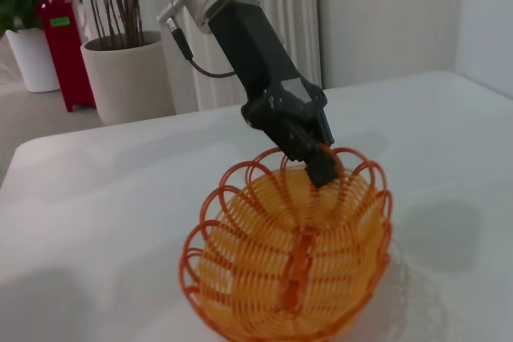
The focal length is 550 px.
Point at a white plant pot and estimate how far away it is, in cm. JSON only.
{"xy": [130, 82], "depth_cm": 192.1}
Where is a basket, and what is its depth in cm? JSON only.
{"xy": [289, 264], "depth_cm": 37.6}
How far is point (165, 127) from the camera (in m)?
0.696
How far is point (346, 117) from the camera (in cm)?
67.4
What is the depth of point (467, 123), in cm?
62.5
